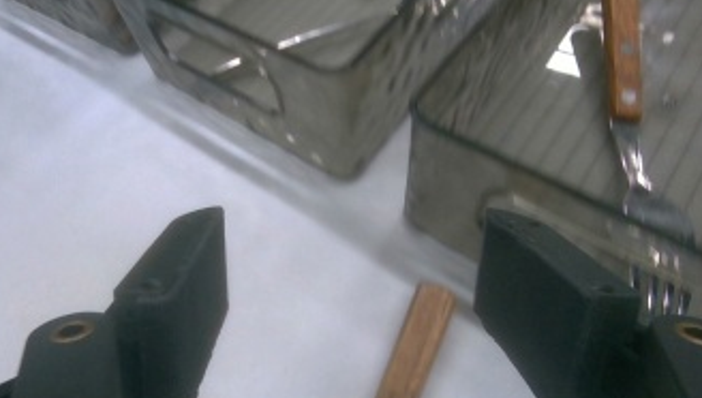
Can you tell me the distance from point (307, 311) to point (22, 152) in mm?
193

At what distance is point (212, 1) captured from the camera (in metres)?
0.298

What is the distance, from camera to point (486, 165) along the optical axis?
15.2 centimetres

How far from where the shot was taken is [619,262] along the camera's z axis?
0.147m

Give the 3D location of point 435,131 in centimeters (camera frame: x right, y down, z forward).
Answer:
(2.7, -2.2, 15.5)

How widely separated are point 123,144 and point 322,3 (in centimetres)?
15.3

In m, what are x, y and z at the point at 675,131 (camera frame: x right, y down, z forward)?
(0.157, -0.033, 0.240)

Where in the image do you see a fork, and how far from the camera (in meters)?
[630,88], 0.240 meters

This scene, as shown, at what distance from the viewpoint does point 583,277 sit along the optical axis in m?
0.075

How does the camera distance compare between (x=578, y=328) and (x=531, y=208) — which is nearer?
(x=578, y=328)

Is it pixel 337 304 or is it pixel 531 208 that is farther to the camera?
pixel 337 304

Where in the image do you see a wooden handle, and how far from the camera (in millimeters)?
(403, 373), 177 millimeters

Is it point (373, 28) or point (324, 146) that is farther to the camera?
point (373, 28)

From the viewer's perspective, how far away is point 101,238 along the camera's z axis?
0.731 ft

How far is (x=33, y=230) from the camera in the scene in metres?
0.227

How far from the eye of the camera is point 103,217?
229 mm

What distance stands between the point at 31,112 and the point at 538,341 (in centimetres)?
30.4

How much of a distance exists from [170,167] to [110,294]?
0.073m

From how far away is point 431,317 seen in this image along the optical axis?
18.5 centimetres
